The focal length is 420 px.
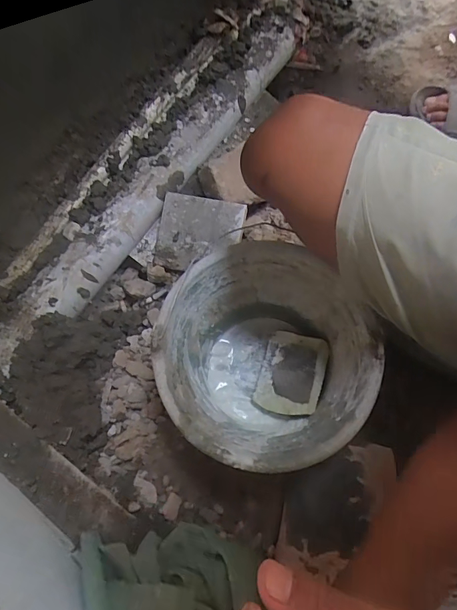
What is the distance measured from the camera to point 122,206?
2.165ft

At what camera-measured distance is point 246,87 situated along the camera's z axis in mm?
740

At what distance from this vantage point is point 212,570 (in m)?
0.452

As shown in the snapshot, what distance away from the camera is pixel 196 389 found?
1.759 feet

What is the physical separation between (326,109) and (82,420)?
0.479 m

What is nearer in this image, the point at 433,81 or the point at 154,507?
the point at 154,507

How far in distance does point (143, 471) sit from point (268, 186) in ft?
1.298

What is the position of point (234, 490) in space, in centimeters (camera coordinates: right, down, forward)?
(0.8, 24.6, 55.6)

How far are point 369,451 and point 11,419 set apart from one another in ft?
1.579

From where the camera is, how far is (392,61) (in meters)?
0.792

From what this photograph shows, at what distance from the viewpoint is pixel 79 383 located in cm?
62.4

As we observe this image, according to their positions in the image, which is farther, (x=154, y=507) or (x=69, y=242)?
(x=69, y=242)

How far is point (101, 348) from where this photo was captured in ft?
2.173

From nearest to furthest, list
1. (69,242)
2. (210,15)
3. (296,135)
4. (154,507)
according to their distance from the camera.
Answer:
1. (296,135)
2. (154,507)
3. (69,242)
4. (210,15)

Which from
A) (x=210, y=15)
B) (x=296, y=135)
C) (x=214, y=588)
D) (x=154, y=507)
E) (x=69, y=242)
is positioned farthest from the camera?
(x=210, y=15)

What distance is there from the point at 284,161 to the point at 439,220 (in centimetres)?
14.3

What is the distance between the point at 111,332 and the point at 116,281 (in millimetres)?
102

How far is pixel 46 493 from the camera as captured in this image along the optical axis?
0.530 meters

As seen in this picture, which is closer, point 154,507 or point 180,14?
point 154,507

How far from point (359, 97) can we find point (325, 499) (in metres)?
0.701

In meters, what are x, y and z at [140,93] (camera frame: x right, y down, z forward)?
(-0.145, -0.348, 0.691)

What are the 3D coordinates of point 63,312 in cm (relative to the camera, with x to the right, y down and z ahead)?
(-24.9, 1.1, 63.1)

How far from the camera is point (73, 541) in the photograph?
51.4 centimetres
